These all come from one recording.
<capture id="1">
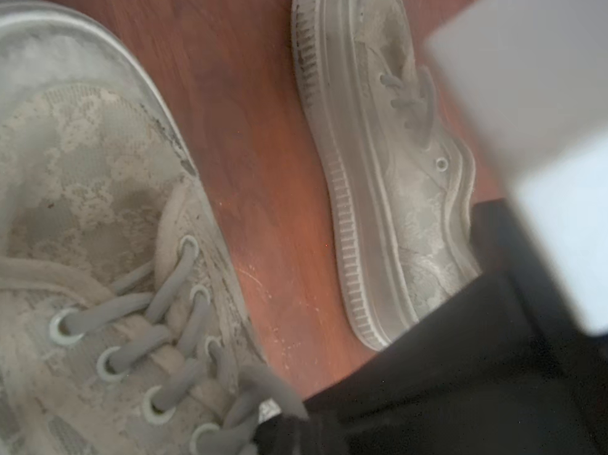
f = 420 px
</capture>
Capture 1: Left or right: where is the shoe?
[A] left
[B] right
[B]
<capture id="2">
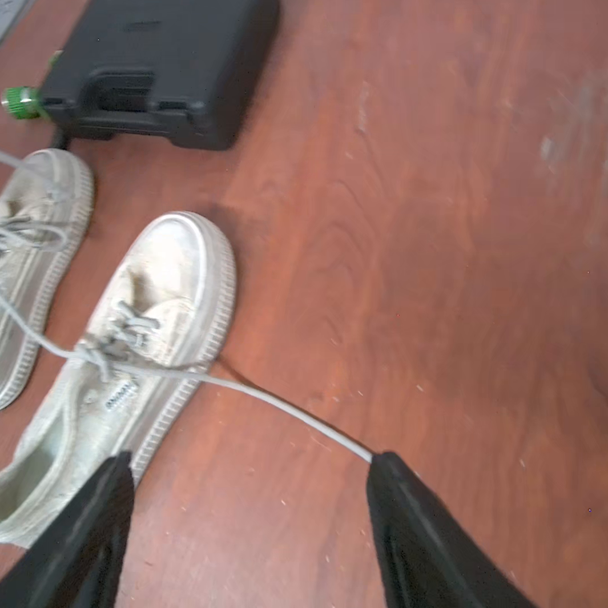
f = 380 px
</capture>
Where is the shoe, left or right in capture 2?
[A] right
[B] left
[B]
